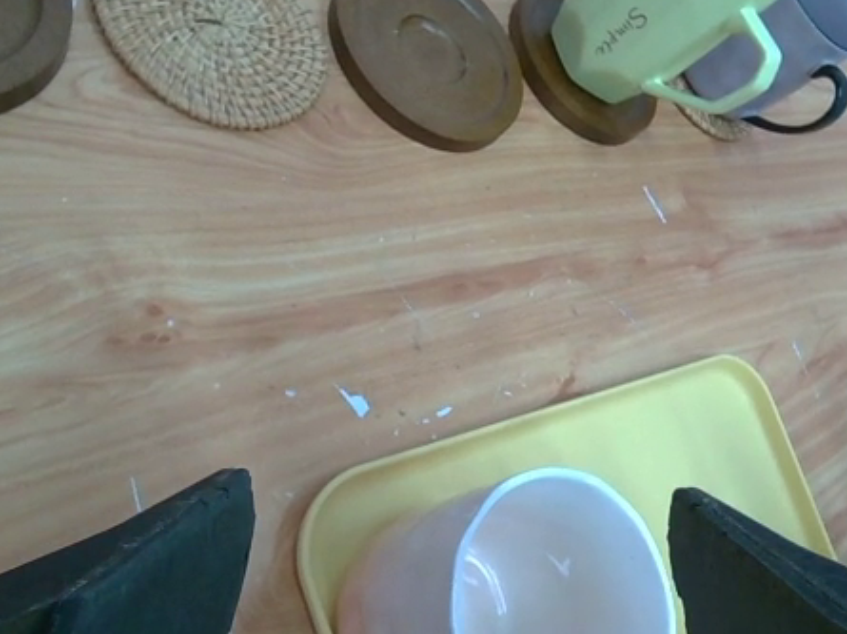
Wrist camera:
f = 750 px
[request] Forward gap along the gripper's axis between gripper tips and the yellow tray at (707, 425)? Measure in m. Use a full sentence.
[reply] The along-axis distance from the fingertips to the yellow tray at (707, 425) works out to 0.179 meters.
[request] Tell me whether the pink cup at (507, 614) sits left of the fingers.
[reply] no
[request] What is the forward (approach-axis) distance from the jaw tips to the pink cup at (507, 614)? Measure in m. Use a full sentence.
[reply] Looking down the gripper's axis, the fingertips are behind the pink cup at (507, 614) by 0.043 meters.
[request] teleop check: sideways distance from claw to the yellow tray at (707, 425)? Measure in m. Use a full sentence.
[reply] The left/right gap between the gripper fingers and the yellow tray at (707, 425) measures 0.135 meters to the right.
